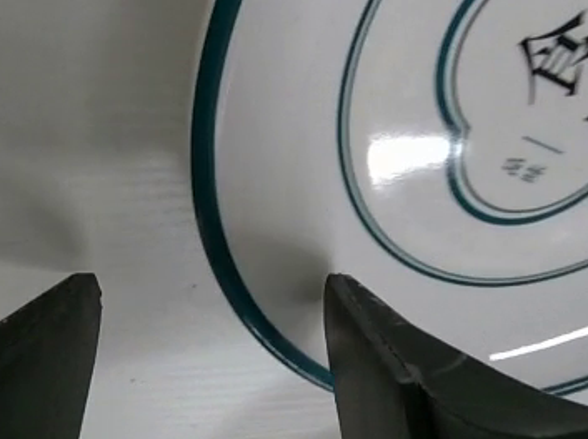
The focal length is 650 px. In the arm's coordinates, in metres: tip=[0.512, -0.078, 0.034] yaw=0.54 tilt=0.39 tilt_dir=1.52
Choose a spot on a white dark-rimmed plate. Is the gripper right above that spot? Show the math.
White dark-rimmed plate: pixel (478, 90)
Going straight down, the gripper lands at: (200, 263)
Gap right in the image ≈ 0.062 m
Gap up in the image ≈ 0.041 m
Image right, in the arm's axes = (cos(yaw), sin(yaw)) = (cos(0.54), sin(0.54)) = (0.858, 0.514)
Image up, in the arm's axes = (-sin(yaw), cos(yaw)) = (-0.514, 0.858)
Move = gap right * image right + gap up * image up = 0.062 * (0.858, 0.514) + 0.041 * (-0.514, 0.858) = (0.032, 0.067) m
New position = tip + move = (0.512, -0.078) + (0.032, 0.067) = (0.544, -0.011) m
Length of the move = sqrt(0.032^2 + 0.067^2) = 0.074 m
Lined up (within 0.02 m)? 0.074 >= 0.02, so no
